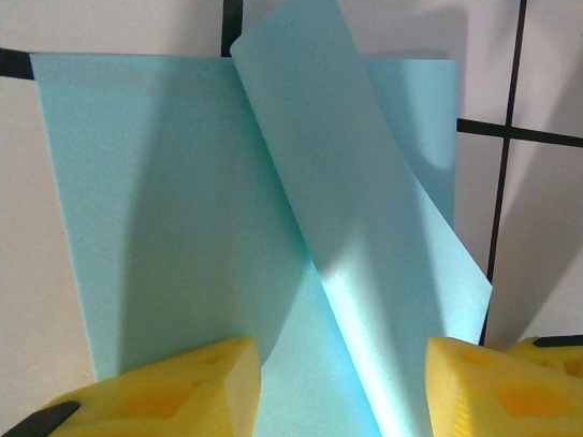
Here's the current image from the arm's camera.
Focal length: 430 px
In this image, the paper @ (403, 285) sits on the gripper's right.
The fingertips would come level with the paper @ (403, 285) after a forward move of 2cm.
